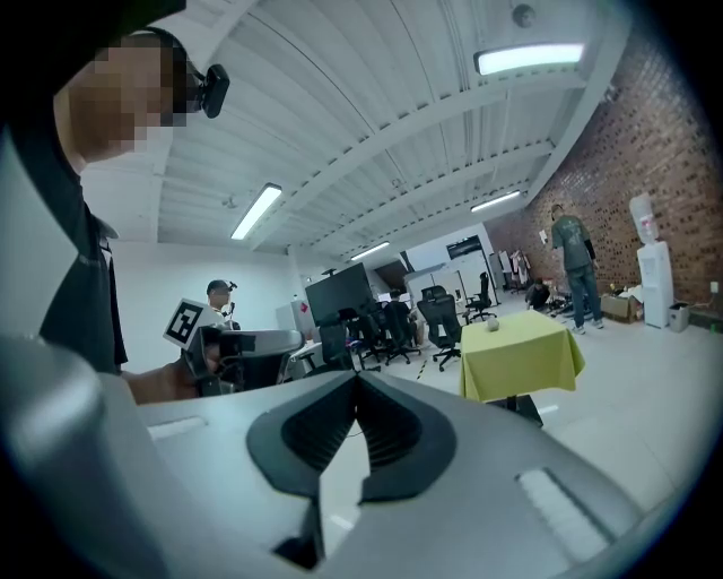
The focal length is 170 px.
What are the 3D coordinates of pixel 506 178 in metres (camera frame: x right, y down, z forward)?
(3.177, -2.360, 2.682)

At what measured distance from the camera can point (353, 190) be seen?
2.496 metres

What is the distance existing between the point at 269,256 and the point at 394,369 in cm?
326.9

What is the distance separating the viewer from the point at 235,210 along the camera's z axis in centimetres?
204.8

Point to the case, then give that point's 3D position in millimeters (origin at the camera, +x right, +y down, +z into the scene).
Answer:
(491,320), at (909, 245, 1009)

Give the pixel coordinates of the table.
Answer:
(522, 354)

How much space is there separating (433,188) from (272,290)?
356.2cm

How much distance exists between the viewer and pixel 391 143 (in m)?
1.491

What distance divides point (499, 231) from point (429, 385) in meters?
6.367

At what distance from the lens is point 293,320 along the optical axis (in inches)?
107.52

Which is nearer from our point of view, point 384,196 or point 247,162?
point 247,162

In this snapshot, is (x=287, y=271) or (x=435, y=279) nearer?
(x=287, y=271)

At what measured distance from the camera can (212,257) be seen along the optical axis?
2375mm

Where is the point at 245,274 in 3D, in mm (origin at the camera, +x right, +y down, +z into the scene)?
(-2151, -210, 2791)

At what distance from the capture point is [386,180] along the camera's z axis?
2416 mm

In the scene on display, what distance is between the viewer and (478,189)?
309.3cm

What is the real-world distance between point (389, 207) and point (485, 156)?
1.938m

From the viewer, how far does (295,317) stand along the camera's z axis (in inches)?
107.93

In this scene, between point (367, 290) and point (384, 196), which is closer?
point (367, 290)
